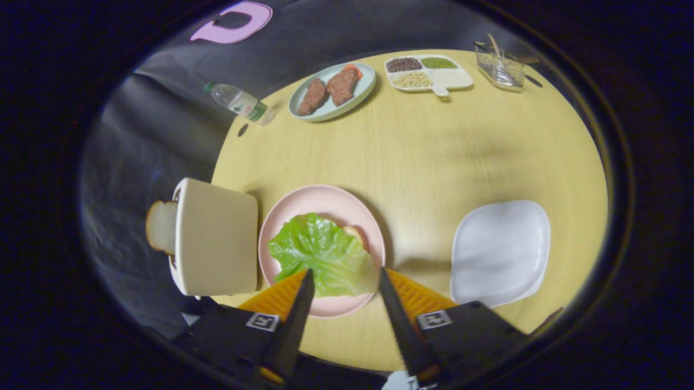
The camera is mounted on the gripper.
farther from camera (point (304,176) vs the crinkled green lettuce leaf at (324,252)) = point (304,176)
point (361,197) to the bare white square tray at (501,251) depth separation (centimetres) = 10.9
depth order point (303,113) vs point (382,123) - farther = point (303,113)
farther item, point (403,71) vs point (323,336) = point (403,71)
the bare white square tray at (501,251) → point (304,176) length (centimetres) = 32.5
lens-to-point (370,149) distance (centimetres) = 27.0
